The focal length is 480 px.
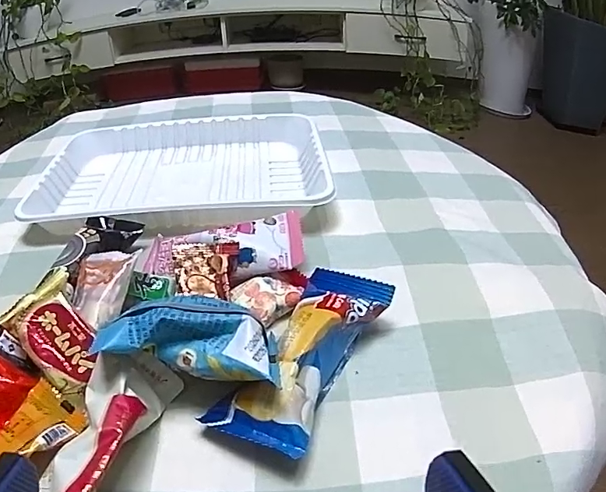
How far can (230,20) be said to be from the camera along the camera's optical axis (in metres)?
1.949

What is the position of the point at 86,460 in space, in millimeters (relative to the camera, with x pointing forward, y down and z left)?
(182, 96, 97)

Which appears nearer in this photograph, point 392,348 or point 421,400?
point 421,400

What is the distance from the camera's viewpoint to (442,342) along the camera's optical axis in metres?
0.287

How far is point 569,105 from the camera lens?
1886 millimetres

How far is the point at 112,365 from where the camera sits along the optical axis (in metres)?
0.220

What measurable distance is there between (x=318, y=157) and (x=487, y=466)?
0.303 meters

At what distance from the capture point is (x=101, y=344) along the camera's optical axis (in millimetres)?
208

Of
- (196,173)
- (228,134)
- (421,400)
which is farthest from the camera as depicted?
(228,134)

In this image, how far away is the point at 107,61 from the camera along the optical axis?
6.098 feet

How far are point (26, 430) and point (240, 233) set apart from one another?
0.184m

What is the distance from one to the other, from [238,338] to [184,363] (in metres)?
0.030

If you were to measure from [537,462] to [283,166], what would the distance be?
1.170 feet

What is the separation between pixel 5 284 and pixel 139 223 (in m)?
0.121

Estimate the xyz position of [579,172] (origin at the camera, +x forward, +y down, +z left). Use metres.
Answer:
(1.657, -0.328, -1.107)

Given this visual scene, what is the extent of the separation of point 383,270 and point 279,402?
0.494 feet

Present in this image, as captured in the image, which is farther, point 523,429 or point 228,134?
point 228,134

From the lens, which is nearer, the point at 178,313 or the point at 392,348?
the point at 178,313

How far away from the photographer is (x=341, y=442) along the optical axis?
229 millimetres

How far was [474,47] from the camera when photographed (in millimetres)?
1873

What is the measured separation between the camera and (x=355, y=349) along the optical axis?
282mm

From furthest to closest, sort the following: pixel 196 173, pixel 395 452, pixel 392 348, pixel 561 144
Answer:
1. pixel 561 144
2. pixel 196 173
3. pixel 392 348
4. pixel 395 452

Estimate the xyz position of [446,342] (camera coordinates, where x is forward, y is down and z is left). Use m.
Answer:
(0.287, 0.058, -0.092)
